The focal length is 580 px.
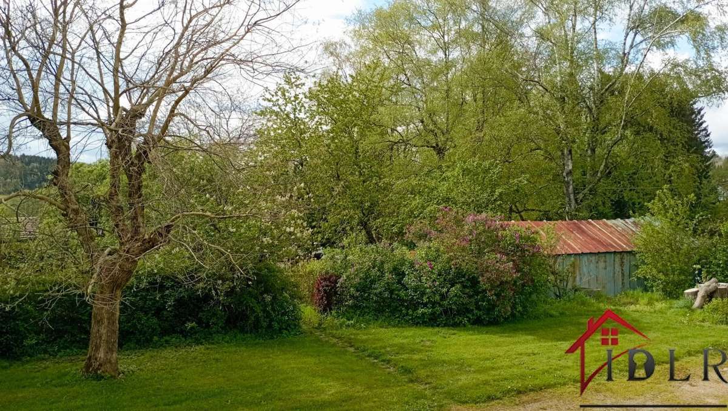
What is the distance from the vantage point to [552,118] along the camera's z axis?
24.8 metres

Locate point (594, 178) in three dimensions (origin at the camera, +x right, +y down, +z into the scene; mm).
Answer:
(9942, -1153, 25172)

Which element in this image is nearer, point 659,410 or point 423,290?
point 659,410

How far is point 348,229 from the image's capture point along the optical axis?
16.8 m

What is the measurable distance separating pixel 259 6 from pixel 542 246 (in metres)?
9.30

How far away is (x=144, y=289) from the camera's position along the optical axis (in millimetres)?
11375

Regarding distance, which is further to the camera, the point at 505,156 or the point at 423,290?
the point at 505,156

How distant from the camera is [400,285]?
44.2ft

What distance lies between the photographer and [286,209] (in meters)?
10.9

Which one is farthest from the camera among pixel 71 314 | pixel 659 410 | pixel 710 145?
pixel 710 145

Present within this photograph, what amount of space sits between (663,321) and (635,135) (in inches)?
558

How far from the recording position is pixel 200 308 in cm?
1185

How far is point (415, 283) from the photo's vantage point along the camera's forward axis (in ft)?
43.2

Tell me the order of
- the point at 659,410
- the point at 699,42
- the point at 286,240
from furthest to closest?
the point at 699,42, the point at 286,240, the point at 659,410

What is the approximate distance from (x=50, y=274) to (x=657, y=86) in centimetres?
2330

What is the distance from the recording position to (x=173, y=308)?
11484 mm

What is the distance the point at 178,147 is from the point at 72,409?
372cm

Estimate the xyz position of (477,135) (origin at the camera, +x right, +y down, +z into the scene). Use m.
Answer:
(4.47, -2.74, 22.89)

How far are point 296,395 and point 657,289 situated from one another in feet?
40.4

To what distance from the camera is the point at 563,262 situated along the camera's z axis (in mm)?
16172

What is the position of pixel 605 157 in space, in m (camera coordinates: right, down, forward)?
(10.13, -2.01, 24.42)

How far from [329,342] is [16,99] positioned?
701 cm

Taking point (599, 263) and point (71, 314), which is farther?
point (599, 263)
